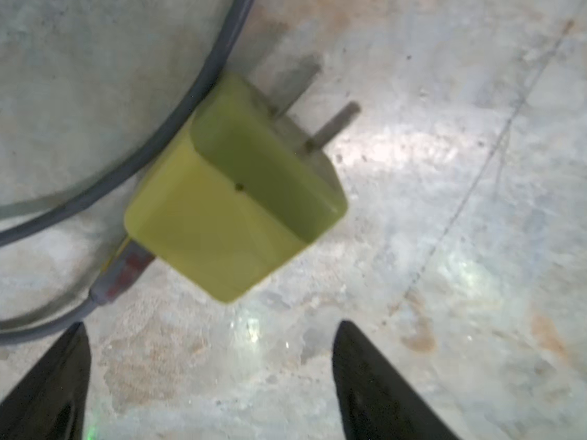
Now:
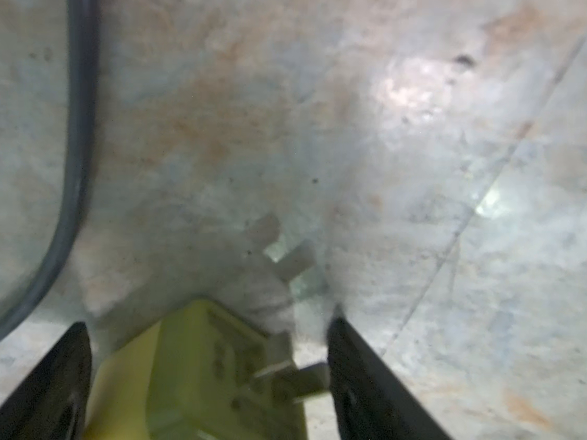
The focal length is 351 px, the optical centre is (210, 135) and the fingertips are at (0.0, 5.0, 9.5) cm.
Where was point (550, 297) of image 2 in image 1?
[576, 196]
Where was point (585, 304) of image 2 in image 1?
out of view
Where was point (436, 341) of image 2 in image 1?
[479, 240]
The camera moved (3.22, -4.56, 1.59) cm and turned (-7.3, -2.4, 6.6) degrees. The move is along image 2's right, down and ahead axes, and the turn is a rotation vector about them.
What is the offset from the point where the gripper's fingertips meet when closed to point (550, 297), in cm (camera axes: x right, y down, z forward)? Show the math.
Match in image 1: (576, 196)
Lens distortion: small
Without the rotation = (576, 196) rotated by (7.3, 2.4, -6.6) degrees = (608, 108)
Shift in y = 108 - 297 = -189 px
Pixels from centre = 108 - 135 = -27 px
Depth = (focal length · move down - pixels from centre · move ahead) / shift = (351 · (-4.56) - (-27) · 1.59) / (-189) = (-1600.56 - (-42.93)) / (-189) = -1557.63 / (-189) = 8.2 cm
Right of the camera ≈ 8.0 cm
Down from the camera ≈ 3.6 cm
Offset = (right, down, depth) - fingertips = (8.0, 3.6, 8.2) - (0.0, 5.0, 9.5) = (8.0, -1.4, -1.3) cm
Is that point where the fingertips would close? no
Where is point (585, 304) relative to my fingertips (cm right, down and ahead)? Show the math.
Match in image 1: out of view, so can't triangulate
Depth by eye ≈ 8.5 cm
Right of the camera ≈ 9.1 cm
Down from the camera ≈ 3.8 cm
Offset = (right, down, depth) - fingertips = (9.1, 3.8, 8.5) - (0.0, 5.0, 9.5) = (9.1, -1.2, -1.0) cm
Is that point where the fingertips would close? no
